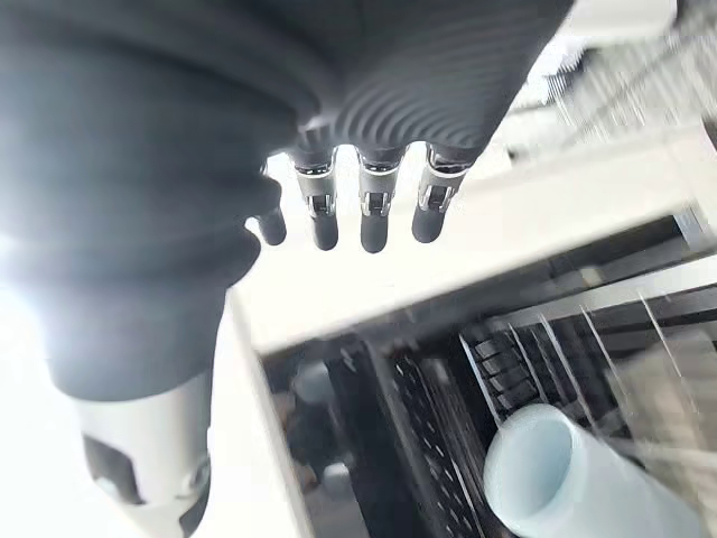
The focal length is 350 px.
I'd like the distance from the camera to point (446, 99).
Somewhere near 2.9 in.
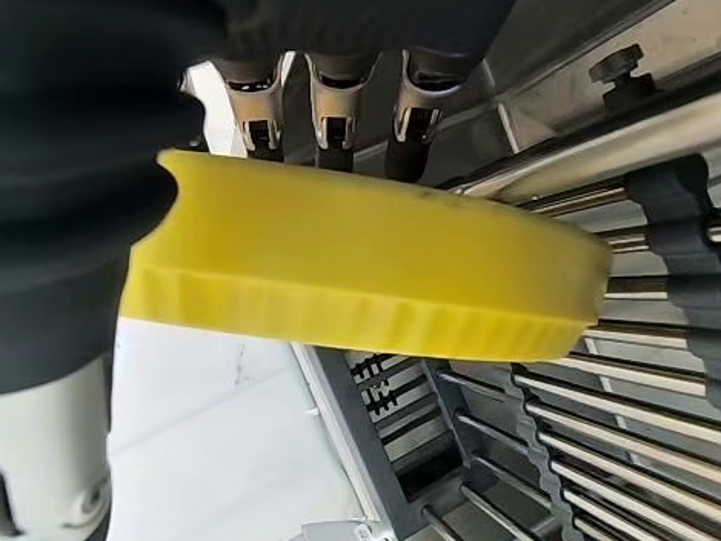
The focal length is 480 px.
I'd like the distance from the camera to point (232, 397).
Somewhere near 20.4 in.
